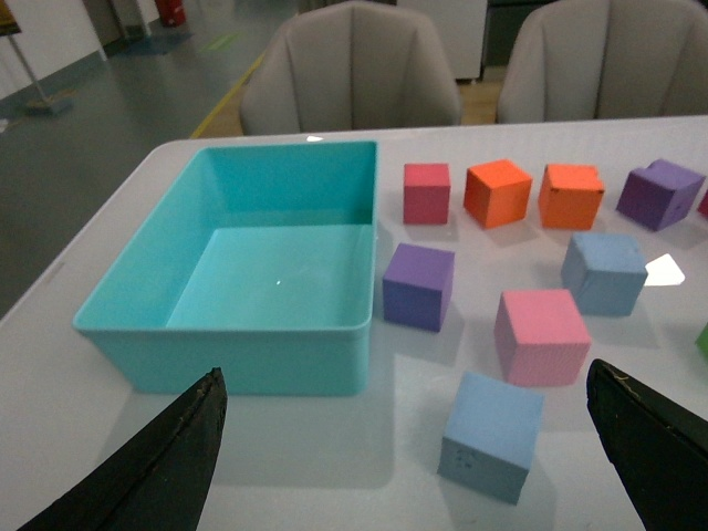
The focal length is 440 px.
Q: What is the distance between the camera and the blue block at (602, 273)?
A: About 40.9 cm.
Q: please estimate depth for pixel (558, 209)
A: About 54.0 cm.
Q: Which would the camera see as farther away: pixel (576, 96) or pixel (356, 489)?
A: Pixel (576, 96).
